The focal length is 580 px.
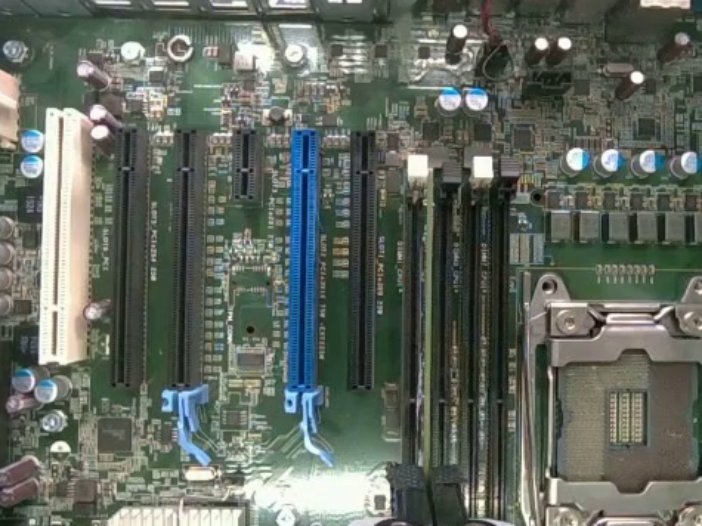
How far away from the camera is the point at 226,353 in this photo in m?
0.21

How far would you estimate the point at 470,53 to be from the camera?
213mm

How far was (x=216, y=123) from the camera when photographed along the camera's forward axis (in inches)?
8.52

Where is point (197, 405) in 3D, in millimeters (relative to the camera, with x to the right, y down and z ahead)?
(-55, 51, 213)

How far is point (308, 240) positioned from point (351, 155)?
34 millimetres

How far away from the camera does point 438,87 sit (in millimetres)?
213

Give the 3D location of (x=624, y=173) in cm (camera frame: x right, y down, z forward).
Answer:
(10.1, -3.3, 20.8)

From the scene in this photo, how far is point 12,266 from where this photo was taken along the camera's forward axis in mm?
217

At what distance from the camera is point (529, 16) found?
211 mm

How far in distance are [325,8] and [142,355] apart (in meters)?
0.14

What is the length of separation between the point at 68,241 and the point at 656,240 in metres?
0.21

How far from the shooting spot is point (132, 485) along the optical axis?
213 millimetres

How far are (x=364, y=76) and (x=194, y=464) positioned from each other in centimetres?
15.4

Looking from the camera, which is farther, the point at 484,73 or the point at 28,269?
the point at 28,269

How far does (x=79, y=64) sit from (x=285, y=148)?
81 millimetres

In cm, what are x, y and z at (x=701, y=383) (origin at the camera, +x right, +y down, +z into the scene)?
(12.8, 4.4, 20.2)

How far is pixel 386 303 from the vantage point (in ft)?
0.69

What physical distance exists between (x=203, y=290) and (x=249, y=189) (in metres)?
0.04

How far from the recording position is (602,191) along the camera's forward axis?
8.19 inches
